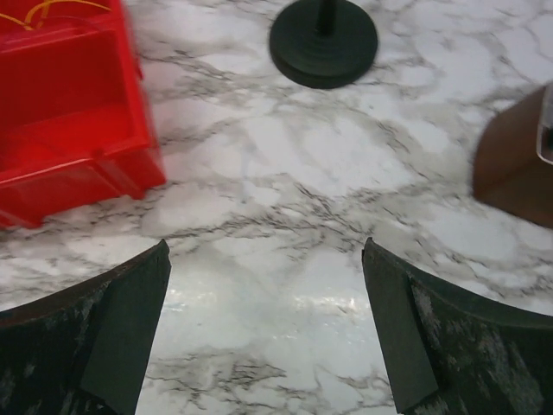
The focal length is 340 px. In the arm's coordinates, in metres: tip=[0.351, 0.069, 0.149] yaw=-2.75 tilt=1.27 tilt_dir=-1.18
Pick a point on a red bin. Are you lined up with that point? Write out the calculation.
Red bin: pixel (79, 140)
Going straight down, the gripper lands at: (272, 298)
Offset right in the picture ~ -0.180 m
Offset up in the picture ~ 0.144 m
Picture right, in the arm's axes = (cos(yaw), sin(yaw)) = (cos(-2.75), sin(-2.75)) = (-0.924, -0.382)
Picture up, in the arm's axes = (-sin(yaw), cos(yaw)) = (0.382, -0.924)
Move = offset right * picture right + offset up * picture up = -0.180 * (-0.924, -0.382) + 0.144 * (0.382, -0.924) = (0.221, -0.064) m
Goal = tip + move = (0.351, 0.069) + (0.221, -0.064) = (0.572, 0.005) m
Distance to move = sqrt(0.221**2 + (-0.064)**2) = 0.230 m
Lined up (within 0.02 m)? 0.230 >= 0.02, so no
